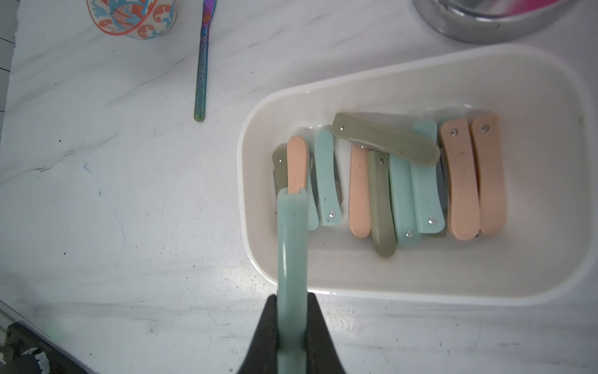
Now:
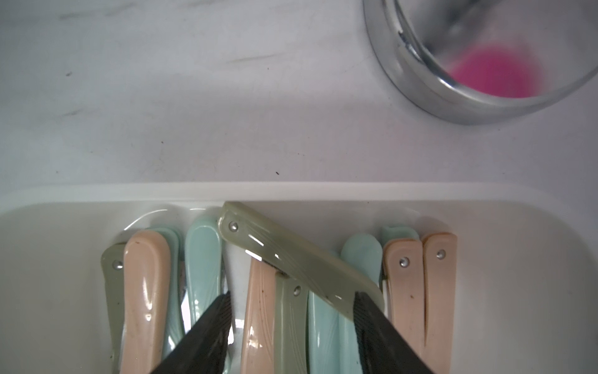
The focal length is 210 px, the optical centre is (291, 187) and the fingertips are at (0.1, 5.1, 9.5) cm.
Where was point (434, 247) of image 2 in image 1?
[479, 123]
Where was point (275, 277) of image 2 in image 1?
[367, 155]
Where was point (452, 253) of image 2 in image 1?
[495, 126]
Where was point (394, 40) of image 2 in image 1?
[435, 6]
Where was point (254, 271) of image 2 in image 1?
[353, 155]
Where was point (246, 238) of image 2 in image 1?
[349, 132]
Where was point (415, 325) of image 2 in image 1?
[468, 172]
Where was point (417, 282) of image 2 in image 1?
[465, 144]
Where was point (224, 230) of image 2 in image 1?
[335, 130]
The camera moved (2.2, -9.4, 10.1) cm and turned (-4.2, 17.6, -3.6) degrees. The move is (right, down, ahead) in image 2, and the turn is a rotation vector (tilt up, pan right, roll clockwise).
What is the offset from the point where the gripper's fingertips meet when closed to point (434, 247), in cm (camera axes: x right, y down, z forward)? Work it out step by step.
In image 1: (479, 123)
Lens distortion: small, but non-square pixels can throw off triangulation
Depth ≈ 12.3 cm
Right of the camera ≈ 8.4 cm
Down from the camera ≈ 3.3 cm
From the fingertips = (right, down, depth) - fingertips = (8.4, 3.3, 12.3) - (0.1, 5.1, 9.5) = (8.3, -1.8, 2.8) cm
If I closed now, would that point be between the fingertips? no
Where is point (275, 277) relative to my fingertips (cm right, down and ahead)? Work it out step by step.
In image 1: (367, 155)
Lens distortion: small, but non-square pixels can throw off triangulation
Depth ≈ 12.8 cm
Right of the camera ≈ -1.0 cm
Down from the camera ≈ 5.2 cm
From the fingertips = (right, down, depth) - fingertips = (-1.0, 5.2, 12.8) - (0.1, 5.1, 9.5) = (-1.1, 0.1, 3.3) cm
If I closed now, would that point be between the fingertips? no
